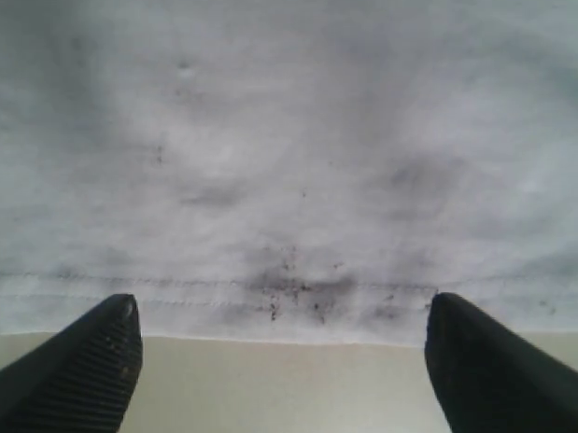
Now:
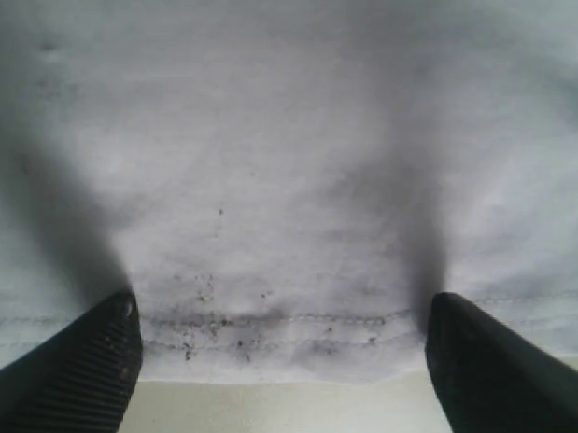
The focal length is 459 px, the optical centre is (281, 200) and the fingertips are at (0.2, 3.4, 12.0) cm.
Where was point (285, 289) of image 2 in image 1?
[354, 261]
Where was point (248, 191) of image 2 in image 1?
[327, 178]
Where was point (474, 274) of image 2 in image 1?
[513, 249]
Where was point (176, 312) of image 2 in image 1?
[266, 277]
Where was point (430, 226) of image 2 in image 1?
[476, 209]
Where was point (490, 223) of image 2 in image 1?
[526, 208]
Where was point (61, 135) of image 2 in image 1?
[187, 132]
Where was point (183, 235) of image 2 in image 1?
[273, 214]
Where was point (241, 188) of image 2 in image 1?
[321, 175]
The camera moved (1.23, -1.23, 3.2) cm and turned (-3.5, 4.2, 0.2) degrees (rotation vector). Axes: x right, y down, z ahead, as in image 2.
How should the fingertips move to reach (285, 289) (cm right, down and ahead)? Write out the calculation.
Match in image 1: (354, 261)
Lens distortion: small
With the camera's turn undone = (354, 261) rotated by (3.5, -4.2, -0.2) degrees = (320, 232)
Shift in y = 232 − 289 = -57 px
Pixels from centre = 232 − 200 = 32 px
Depth = (focal length × move down − pixels from centre × move ahead) ÷ shift = (459 × (-1.23) − 32 × 3.2) ÷ (-57) = (-564.57 − 102.4) ÷ (-57) = -666.97 ÷ (-57) = 11.7 cm
Right of the camera = (x − centre x) × depth ÷ focal length = (285 − 281) × 11.7 ÷ 459 = 0.1 cm
Down from the camera = (y − centre y) × depth ÷ focal length = (289 − 200) × 11.7 ÷ 459 = 2.3 cm
Offset = (right, down, depth) − fingertips = (0.1, 2.3, 11.7) − (0.2, 3.4, 12.0) = (-0.1, -1.1, -0.3) cm
Between the fingers? maybe
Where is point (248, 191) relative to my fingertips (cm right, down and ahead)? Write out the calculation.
Match in image 1: (327, 178)
Lens distortion: small
With the camera's turn undone = (327, 178) rotated by (3.5, -4.2, -0.2) degrees = (293, 150)
Shift in x = 293 − 248 = 45 px
Pixels from centre = 293 − 281 = 12 px
Depth = (focal length × move right − pixels from centre × move ahead) ÷ shift = (459 × 1.23 − 12 × 3.2) ÷ 45 = (564.57 − 38.4) ÷ 45 = 526.17 ÷ 45 = 11.7 cm
Right of the camera = (x − centre x) × depth ÷ focal length = (248 − 281) × 11.7 ÷ 459 = -0.8 cm
Down from the camera = (y − centre y) × depth ÷ focal length = (191 − 200) × 11.7 ÷ 459 = -0.2 cm
Offset = (right, down, depth) − fingertips = (-0.8, -0.2, 11.7) − (0.2, 3.4, 12.0) = (-1.0, -3.6, -0.3) cm
Between the fingers? no
